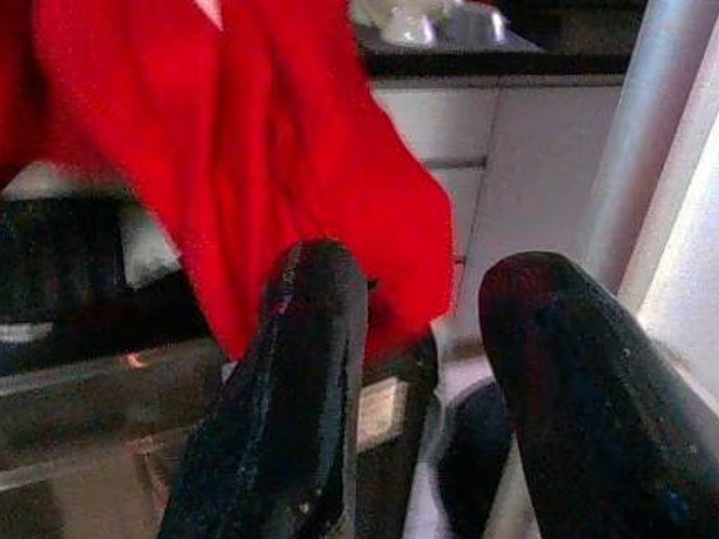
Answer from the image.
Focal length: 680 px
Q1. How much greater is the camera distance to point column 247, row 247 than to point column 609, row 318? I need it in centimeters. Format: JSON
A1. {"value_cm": 19.4}

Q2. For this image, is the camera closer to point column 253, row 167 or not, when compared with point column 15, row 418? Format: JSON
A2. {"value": true}

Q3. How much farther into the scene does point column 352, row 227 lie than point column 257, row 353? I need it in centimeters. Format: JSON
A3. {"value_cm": 22.7}

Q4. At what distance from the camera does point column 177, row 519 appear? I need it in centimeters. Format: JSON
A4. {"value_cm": 6.2}

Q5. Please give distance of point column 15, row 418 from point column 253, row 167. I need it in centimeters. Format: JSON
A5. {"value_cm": 17.8}

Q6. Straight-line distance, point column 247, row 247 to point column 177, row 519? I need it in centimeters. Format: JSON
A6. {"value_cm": 21.3}

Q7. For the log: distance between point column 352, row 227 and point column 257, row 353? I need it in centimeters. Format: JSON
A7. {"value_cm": 22.9}

